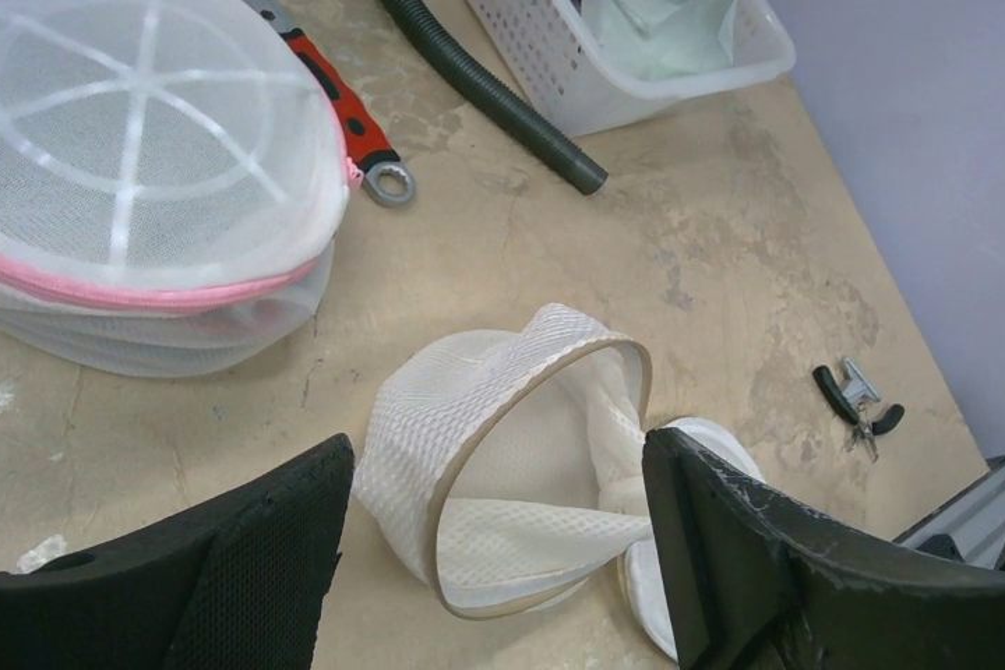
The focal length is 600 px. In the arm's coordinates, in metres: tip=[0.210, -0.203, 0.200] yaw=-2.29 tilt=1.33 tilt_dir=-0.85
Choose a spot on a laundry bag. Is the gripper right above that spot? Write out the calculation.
Laundry bag: pixel (150, 173)
Going straight down, the gripper lands at: (398, 508)
Offset right in the image: about -0.104 m
Offset up in the image: about 0.099 m
Image right, in the arm's axes = (cos(yaw), sin(yaw)) = (cos(-2.29), sin(-2.29)) = (-0.659, -0.752)
Image up, in the arm's axes = (-sin(yaw), cos(yaw)) = (0.752, -0.659)
Move = offset right * image right + offset up * image up = -0.104 * (-0.659, -0.752) + 0.099 * (0.752, -0.659) = (0.143, 0.013) m
New position = tip + move = (0.210, -0.203) + (0.143, 0.013) = (0.353, -0.190) m
Distance to move = sqrt(0.143^2 + 0.013^2) = 0.144 m
Lined up (within 0.02 m)? 0.144 >= 0.02, so no
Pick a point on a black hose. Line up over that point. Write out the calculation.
Black hose: pixel (499, 103)
Going straight down, the gripper lands at: (398, 508)
Offset right in the image: about 0.064 m
Offset up in the image: about 0.311 m
Image right, in the arm's axes = (cos(yaw), sin(yaw)) = (cos(-2.29), sin(-2.29)) = (-0.659, -0.752)
Image up, in the arm's axes = (-sin(yaw), cos(yaw)) = (0.752, -0.659)
Move = offset right * image right + offset up * image up = 0.064 * (-0.659, -0.752) + 0.311 * (0.752, -0.659) = (0.192, -0.253) m
New position = tip + move = (0.210, -0.203) + (0.192, -0.253) = (0.402, -0.456) m
Distance to move = sqrt(0.192^2 + (-0.253)^2) = 0.318 m
Lined up before moving (within 0.02 m)? 0.318 >= 0.02, so no
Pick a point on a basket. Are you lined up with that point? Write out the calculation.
Basket: pixel (589, 98)
Going straight down, the gripper lands at: (398, 508)
Offset right in the image: about 0.113 m
Offset up in the image: about 0.296 m
Image right, in the arm's axes = (cos(yaw), sin(yaw)) = (cos(-2.29), sin(-2.29)) = (-0.659, -0.752)
Image up, in the arm's axes = (-sin(yaw), cos(yaw)) = (0.752, -0.659)
Move = offset right * image right + offset up * image up = 0.113 * (-0.659, -0.752) + 0.296 * (0.752, -0.659) = (0.148, -0.280) m
New position = tip + move = (0.210, -0.203) + (0.148, -0.280) = (0.358, -0.483) m
Distance to move = sqrt(0.148^2 + (-0.280)^2) = 0.317 m
Lined up (within 0.02 m)? 0.317 >= 0.02, so no
